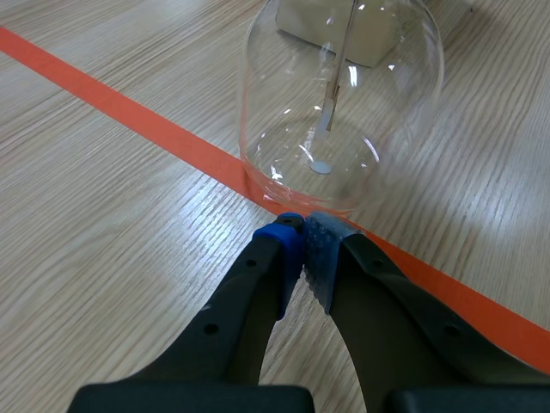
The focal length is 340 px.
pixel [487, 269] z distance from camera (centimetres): 17.0
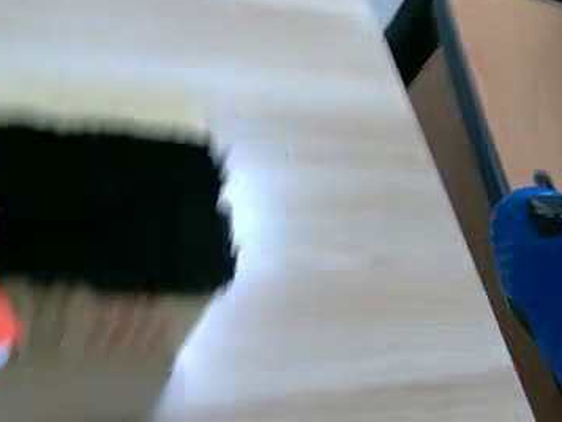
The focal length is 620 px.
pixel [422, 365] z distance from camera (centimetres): 38.3
